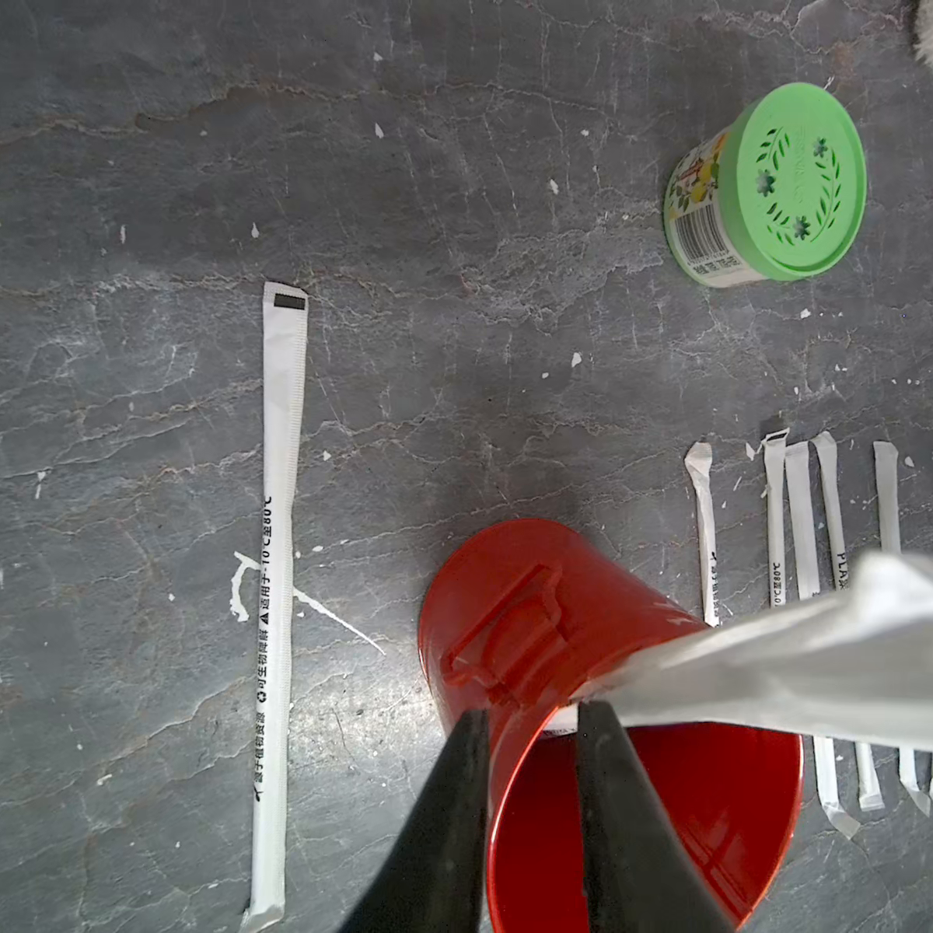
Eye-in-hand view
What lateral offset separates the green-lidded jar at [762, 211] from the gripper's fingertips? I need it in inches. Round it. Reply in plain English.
Best guess: 3 in right.
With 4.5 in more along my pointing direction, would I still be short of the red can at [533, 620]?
no
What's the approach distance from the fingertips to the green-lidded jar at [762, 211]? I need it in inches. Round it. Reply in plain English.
Approx. 6 in.
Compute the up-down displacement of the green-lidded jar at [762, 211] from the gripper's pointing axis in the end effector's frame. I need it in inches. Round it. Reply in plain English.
Move 3 in up.
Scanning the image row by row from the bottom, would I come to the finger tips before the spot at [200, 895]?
No.
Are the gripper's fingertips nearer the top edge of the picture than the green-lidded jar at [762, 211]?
No.
